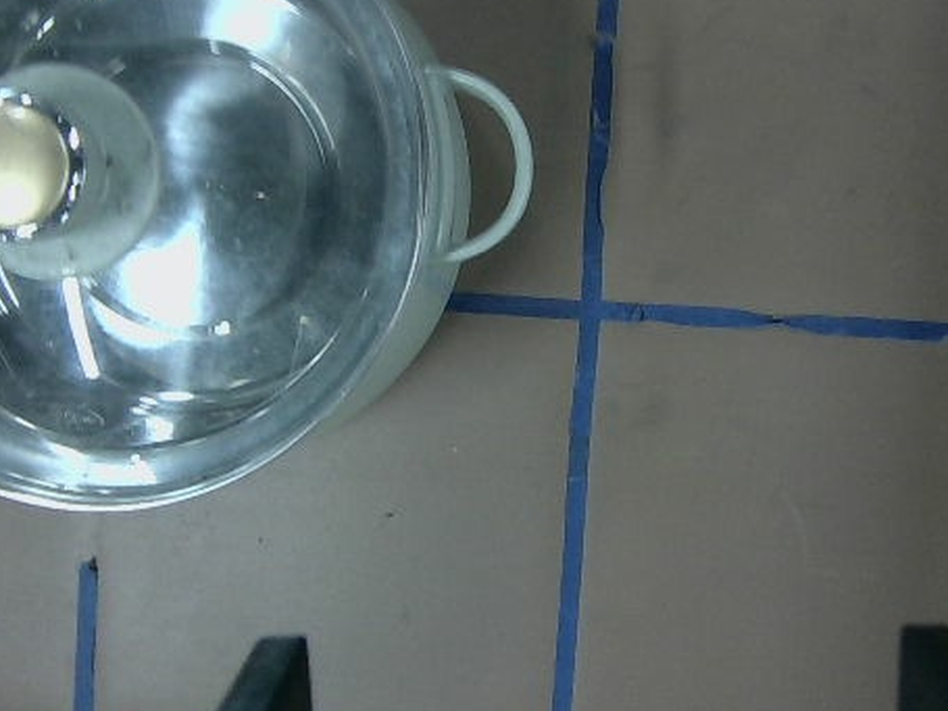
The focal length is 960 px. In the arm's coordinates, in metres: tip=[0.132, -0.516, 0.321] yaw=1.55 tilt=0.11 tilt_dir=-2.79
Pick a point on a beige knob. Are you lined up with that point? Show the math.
Beige knob: at (7, 161)
Going straight down, the gripper lands at: (581, 425)
Gap right in the image ~ -0.171 m
Gap up in the image ~ 0.104 m
Image right, in the arm's axes = (cos(yaw), sin(yaw)) = (cos(1.55), sin(1.55)) = (0.021, 1.000)
Image up, in the arm's axes = (-sin(yaw), cos(yaw)) = (-1.000, 0.021)
Move = gap right * image right + gap up * image up = -0.171 * (0.021, 1.000) + 0.104 * (-1.000, 0.021) = (-0.108, -0.169) m
New position = tip + move = (0.132, -0.516) + (-0.108, -0.169) = (0.024, -0.685) m
Distance to move = sqrt((-0.108)**2 + (-0.169)**2) = 0.201 m
Lined up (within 0.02 m)? 0.201 >= 0.02, so no
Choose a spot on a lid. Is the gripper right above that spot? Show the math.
Lid: at (140, 155)
Going straight down, the gripper lands at: (581, 425)
Gap right in the image ~ -0.143 m
Gap up in the image ~ 0.110 m
Image right, in the arm's axes = (cos(yaw), sin(yaw)) = (cos(1.55), sin(1.55)) = (0.021, 1.000)
Image up, in the arm's axes = (-sin(yaw), cos(yaw)) = (-1.000, 0.021)
Move = gap right * image right + gap up * image up = -0.143 * (0.021, 1.000) + 0.110 * (-1.000, 0.021) = (-0.113, -0.141) m
New position = tip + move = (0.132, -0.516) + (-0.113, -0.141) = (0.019, -0.657) m
Distance to move = sqrt((-0.113)**2 + (-0.141)**2) = 0.181 m
Lined up (within 0.02 m)? 0.181 >= 0.02, so no
